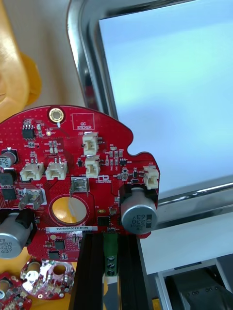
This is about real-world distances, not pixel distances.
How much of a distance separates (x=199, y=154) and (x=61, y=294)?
0.27m

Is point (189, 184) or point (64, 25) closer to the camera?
point (64, 25)

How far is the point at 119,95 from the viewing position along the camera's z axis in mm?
201

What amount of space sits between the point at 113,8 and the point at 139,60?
0.162ft

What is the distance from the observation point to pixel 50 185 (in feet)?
0.32

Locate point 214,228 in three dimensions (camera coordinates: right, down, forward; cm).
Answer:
(15.4, 11.7, 28.3)

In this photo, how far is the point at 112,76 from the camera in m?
0.19

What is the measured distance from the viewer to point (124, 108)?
0.21 meters

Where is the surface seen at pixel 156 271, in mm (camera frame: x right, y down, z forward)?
(72, 197, 306)

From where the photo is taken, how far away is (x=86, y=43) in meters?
0.17

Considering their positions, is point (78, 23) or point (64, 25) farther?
point (64, 25)

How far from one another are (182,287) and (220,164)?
17.46 inches

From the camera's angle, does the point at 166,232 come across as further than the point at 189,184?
Yes

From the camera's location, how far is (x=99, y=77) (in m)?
0.19

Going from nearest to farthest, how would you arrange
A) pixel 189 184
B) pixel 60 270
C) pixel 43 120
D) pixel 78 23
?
pixel 43 120, pixel 78 23, pixel 189 184, pixel 60 270

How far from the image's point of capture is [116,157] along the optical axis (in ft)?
0.31

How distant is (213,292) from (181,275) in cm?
8.4

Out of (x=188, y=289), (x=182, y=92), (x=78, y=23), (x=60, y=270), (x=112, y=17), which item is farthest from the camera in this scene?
(x=188, y=289)

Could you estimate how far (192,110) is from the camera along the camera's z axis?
214 mm

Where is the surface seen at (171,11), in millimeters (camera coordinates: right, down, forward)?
(56, -132, 178)

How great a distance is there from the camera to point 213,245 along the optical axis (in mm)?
296

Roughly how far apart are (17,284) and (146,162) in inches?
11.49

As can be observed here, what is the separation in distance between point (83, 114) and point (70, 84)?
0.402 ft
